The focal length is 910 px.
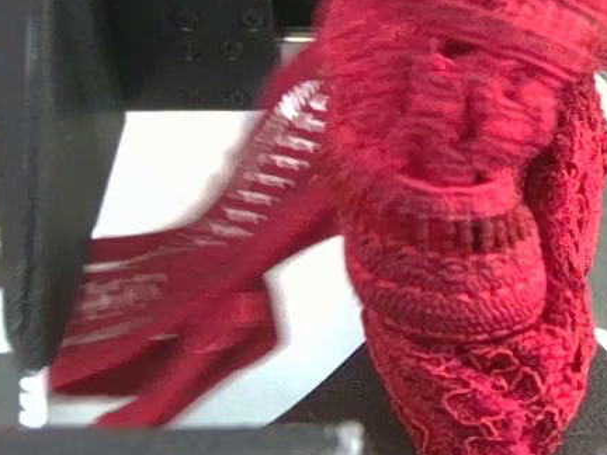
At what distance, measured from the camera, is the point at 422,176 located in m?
0.068

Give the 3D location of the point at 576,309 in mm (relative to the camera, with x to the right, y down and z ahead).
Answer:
(23, 7, 76)

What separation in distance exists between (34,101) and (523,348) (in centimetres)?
11.7

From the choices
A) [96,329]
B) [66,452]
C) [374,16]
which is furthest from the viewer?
[96,329]

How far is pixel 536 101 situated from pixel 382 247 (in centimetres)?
1.6

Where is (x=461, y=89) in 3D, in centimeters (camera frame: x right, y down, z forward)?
(1.1, -1.0, 6.5)

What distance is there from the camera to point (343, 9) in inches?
2.59

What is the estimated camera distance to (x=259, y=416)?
701mm

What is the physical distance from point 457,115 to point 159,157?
712 mm

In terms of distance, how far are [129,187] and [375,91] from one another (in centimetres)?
68.0

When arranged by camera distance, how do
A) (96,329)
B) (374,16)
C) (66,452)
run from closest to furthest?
1. (66,452)
2. (374,16)
3. (96,329)

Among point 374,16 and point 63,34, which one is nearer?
point 374,16

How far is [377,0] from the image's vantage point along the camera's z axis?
63mm

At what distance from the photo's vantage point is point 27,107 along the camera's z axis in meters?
0.168

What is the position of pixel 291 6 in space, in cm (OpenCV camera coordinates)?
(-0.2, -5.1, 21.3)

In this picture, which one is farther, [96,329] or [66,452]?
[96,329]

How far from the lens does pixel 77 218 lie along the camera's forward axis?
18.5 cm

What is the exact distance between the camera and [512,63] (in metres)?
0.065

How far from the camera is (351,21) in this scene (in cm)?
6.5

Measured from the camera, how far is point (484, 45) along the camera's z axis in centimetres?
6.4

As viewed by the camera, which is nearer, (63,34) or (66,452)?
(66,452)
